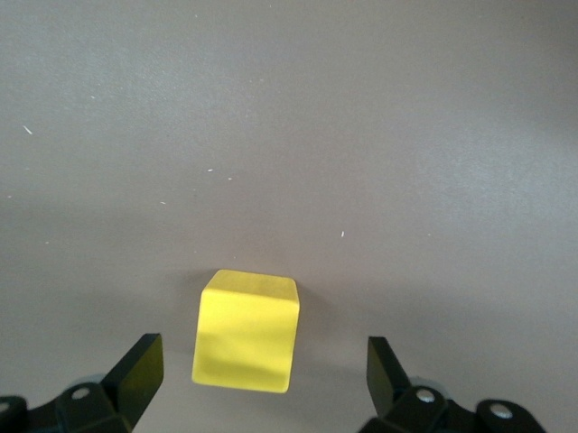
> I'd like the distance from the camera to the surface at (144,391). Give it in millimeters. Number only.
131
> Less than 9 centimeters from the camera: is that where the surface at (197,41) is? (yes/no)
No.
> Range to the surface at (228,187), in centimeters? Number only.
21.3
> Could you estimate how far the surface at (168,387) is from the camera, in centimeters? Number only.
22.2
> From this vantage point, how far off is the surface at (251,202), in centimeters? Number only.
21.4
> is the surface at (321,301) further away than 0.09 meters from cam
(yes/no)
Yes.
